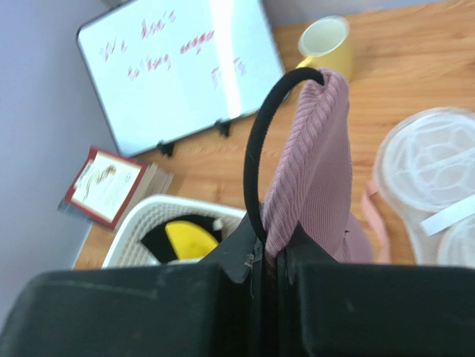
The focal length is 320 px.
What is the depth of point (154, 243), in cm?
54.4
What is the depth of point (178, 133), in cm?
67.6
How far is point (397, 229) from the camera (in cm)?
45.3
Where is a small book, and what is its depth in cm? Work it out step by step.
Position in the image: (107, 186)
Endpoints: (103, 225), (128, 158)
Span in the image = sqrt((128 - 103)^2 + (225 - 158)^2) = 72 px
Real span: about 13.4 cm
Depth = focal length * real span / span in the image = 320 * 13.4 / 72 = 59.6 cm
